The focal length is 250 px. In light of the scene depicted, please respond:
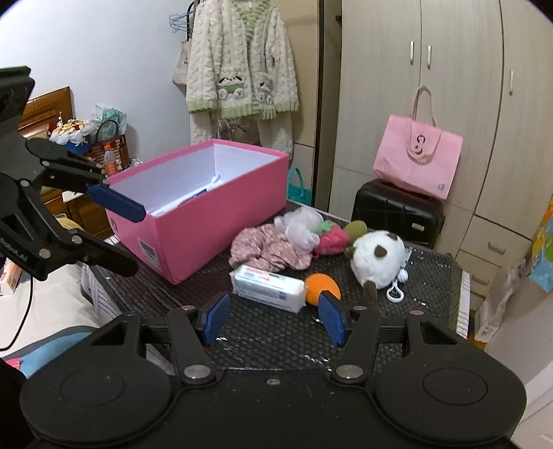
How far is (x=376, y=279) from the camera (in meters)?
0.310

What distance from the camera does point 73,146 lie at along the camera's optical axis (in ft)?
2.957

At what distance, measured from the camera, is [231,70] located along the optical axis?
36.09 inches

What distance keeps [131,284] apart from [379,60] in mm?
1128

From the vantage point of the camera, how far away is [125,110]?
47.22 inches

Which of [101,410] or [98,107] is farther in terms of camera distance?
[98,107]

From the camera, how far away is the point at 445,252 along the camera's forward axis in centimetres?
100.8

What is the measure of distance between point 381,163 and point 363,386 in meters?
0.992

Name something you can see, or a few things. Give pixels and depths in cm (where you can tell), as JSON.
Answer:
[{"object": "orange sponge", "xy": [321, 288]}, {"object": "open pink box", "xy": [207, 221], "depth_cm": 34.3}, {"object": "white panda plush", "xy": [378, 259], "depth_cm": 30.5}, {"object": "pink cloth", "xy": [266, 247], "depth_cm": 37.2}, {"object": "black suitcase", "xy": [397, 211], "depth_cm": 86.1}, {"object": "pink bag", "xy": [418, 155], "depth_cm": 80.9}]

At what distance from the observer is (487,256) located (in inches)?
34.14

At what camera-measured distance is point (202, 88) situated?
2.922 feet

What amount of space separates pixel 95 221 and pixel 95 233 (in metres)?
0.072

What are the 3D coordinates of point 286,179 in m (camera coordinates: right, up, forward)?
(0.025, 0.114, 0.480)

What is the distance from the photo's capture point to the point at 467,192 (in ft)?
2.717

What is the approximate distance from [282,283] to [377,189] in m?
0.788

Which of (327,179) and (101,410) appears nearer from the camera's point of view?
(101,410)

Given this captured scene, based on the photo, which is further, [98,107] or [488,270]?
[98,107]

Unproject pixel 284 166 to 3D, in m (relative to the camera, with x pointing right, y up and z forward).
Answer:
(0.021, 0.134, 0.456)
